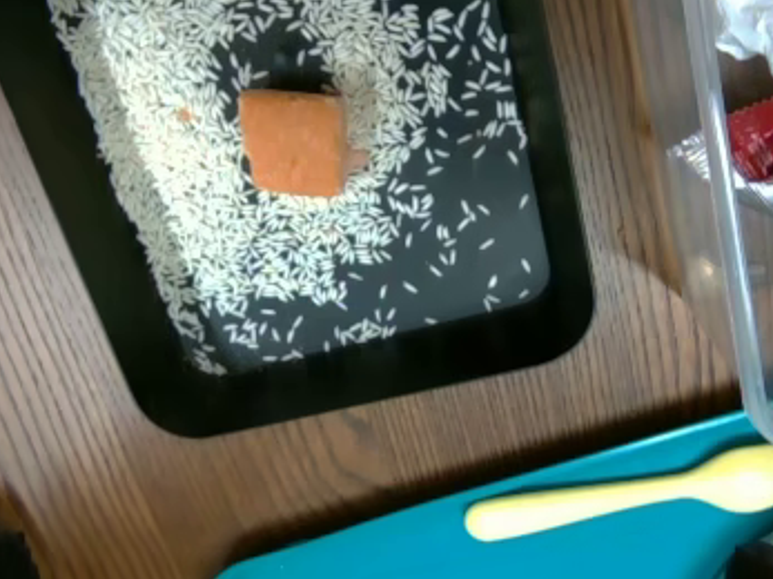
[INFO] estimated width of the orange cube (centimetres): 3.8
